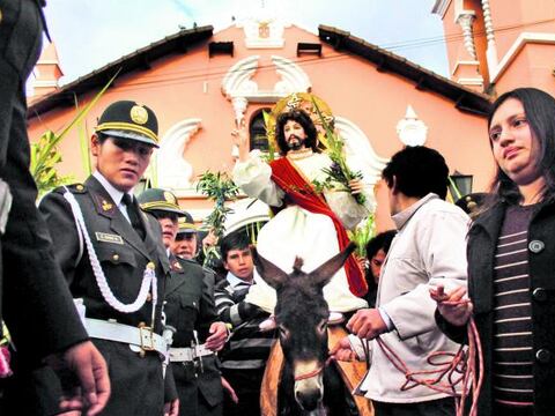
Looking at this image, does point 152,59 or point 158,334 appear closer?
point 158,334

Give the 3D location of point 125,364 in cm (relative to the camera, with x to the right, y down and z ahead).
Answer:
(-70, 72, 331)

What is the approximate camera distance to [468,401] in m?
2.93

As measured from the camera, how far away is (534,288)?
7.94 ft

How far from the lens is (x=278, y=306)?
423 centimetres

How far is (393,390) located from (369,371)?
302mm

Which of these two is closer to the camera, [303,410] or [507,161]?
[507,161]

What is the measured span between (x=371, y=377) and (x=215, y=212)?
6.18 metres

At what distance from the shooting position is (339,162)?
569cm

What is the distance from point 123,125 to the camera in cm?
381

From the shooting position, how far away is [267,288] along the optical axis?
499 cm

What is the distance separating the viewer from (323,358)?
159 inches

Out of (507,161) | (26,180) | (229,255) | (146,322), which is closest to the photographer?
(26,180)

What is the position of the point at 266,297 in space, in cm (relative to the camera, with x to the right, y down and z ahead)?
(-8, 63, 501)

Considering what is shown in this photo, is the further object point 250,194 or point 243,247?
point 243,247

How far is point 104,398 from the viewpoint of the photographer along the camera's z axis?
1.79 meters

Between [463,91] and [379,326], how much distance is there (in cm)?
1537

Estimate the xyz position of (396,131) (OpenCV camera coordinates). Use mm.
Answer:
(2994, -1944, 17793)

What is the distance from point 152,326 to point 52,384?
72 cm

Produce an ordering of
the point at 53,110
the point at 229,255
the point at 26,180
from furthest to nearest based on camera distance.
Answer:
1. the point at 53,110
2. the point at 229,255
3. the point at 26,180

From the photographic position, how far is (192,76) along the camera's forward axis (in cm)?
1799

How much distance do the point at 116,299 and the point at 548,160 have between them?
2.01 m

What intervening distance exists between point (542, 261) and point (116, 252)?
6.45ft
